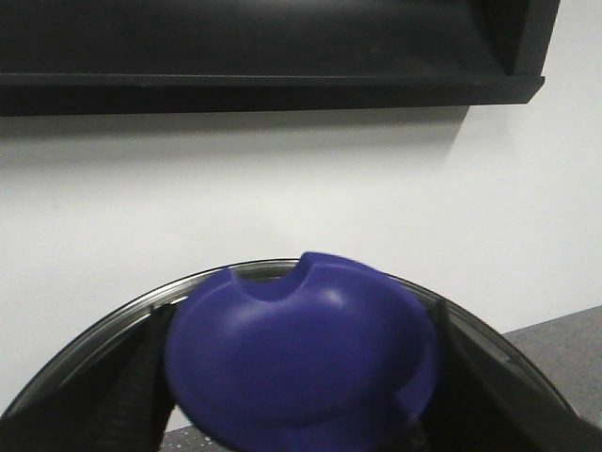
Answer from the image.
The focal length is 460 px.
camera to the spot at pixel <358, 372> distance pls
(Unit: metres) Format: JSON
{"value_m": 0.088}

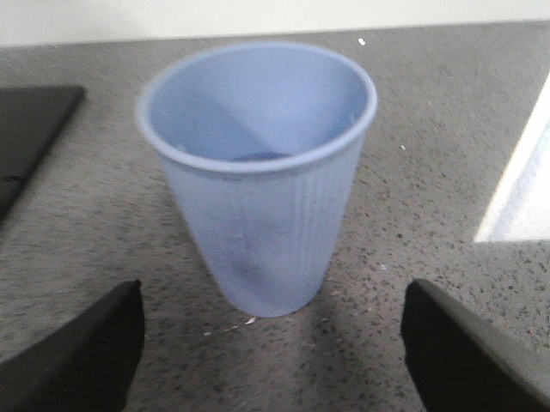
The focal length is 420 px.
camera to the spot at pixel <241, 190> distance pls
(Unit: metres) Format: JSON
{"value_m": 0.127}

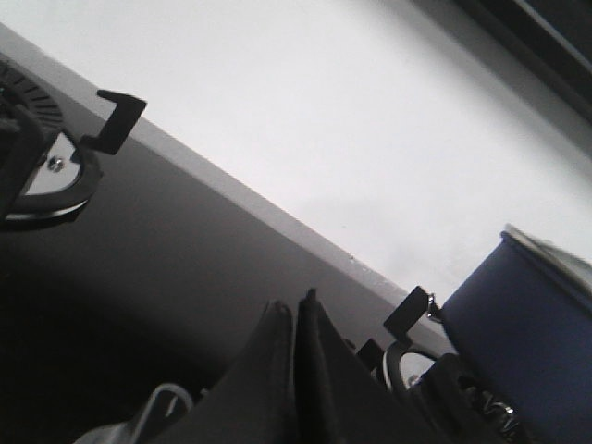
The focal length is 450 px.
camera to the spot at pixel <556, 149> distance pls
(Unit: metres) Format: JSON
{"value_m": 0.584}

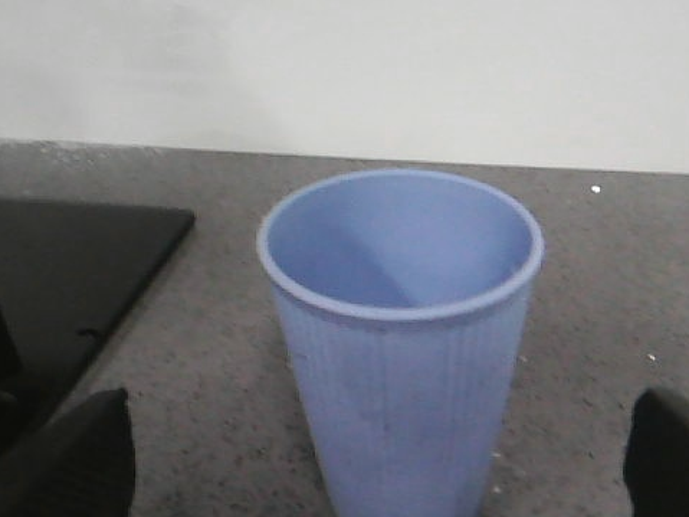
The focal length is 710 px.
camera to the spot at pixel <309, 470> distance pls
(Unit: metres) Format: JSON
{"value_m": 0.270}

